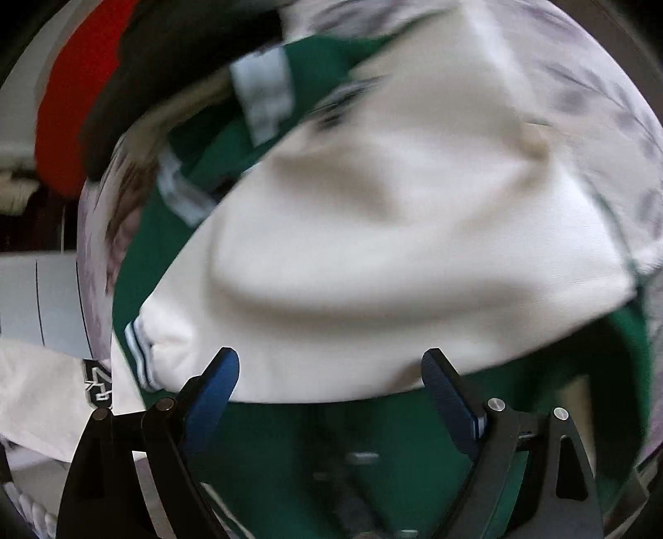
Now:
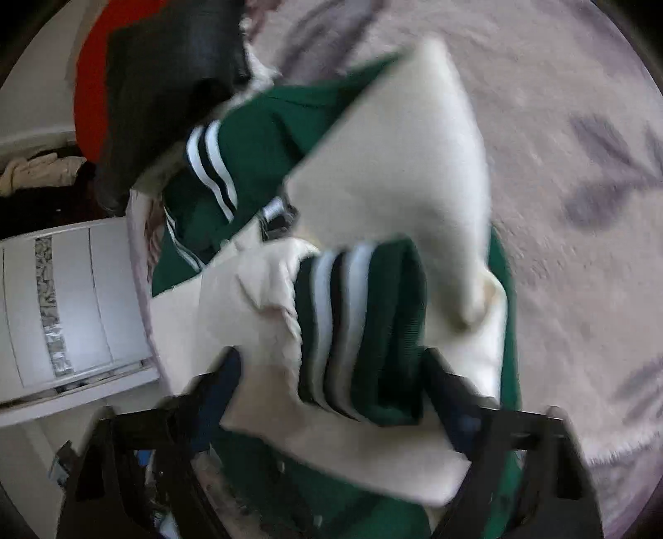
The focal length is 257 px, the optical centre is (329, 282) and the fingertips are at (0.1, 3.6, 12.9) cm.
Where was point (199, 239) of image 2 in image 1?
[212, 176]
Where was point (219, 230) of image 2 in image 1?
[244, 158]
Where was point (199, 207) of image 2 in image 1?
[216, 142]
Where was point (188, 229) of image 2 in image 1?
[196, 168]
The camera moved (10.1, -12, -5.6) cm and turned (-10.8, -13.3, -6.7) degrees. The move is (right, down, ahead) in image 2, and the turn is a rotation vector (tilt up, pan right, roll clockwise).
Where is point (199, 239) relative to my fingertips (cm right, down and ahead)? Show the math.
Same point in image 1: (212, 176)
Lens distortion: too large to triangulate
Depth ≈ 27.9 cm
Right of the camera ≈ -15.7 cm
Down from the camera ≈ -5.1 cm
From the fingertips = (right, down, depth) - fingertips = (-15.7, -5.1, 27.9) - (0.1, 3.6, 12.9) = (-15.8, -8.7, 15.0) cm
If I closed now, would that point be between the fingertips? no
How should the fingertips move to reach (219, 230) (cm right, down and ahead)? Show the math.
Same point in image 1: (244, 158)
Lens distortion: too large to triangulate
Depth ≈ 25.3 cm
Right of the camera ≈ -11.7 cm
Down from the camera ≈ -5.5 cm
From the fingertips = (right, down, depth) - fingertips = (-11.7, -5.5, 25.3) - (0.1, 3.6, 12.9) = (-11.8, -9.1, 12.4) cm
If I closed now, would that point be between the fingertips? no
